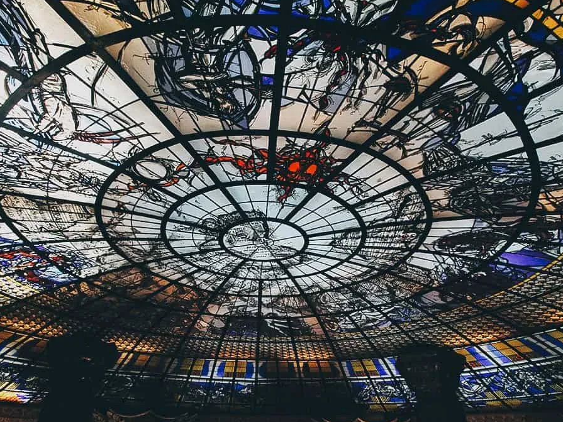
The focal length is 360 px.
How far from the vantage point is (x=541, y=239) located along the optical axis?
7.03m

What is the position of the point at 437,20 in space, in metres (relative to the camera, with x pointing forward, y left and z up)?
(3.57, -1.45, 1.78)

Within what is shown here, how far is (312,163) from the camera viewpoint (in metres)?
5.75

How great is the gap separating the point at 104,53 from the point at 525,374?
1488 cm

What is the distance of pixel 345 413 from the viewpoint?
1504 cm

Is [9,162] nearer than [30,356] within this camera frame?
Yes

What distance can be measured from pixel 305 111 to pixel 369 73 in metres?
0.93

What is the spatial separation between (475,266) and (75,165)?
27.0 ft

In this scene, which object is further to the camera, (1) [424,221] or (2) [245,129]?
(1) [424,221]

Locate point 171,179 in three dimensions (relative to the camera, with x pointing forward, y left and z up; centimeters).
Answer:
(611, 187, 52)

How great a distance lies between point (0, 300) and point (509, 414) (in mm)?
16465

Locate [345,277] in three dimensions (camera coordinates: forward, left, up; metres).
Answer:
(9.49, -1.64, -1.73)

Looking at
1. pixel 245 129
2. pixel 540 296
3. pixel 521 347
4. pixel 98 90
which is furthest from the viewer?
pixel 521 347

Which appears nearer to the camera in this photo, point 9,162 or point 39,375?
point 9,162

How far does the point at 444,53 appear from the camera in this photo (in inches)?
152

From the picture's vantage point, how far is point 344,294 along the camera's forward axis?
33.7ft

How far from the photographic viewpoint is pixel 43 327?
11064 mm

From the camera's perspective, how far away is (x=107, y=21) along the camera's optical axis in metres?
3.47

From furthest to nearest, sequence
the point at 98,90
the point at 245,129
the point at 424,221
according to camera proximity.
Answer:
the point at 424,221 > the point at 245,129 > the point at 98,90

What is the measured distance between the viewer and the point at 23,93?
4211mm

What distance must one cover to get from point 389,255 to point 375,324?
4.27 meters

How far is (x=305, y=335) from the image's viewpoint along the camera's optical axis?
1295 cm

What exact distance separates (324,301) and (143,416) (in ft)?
31.8
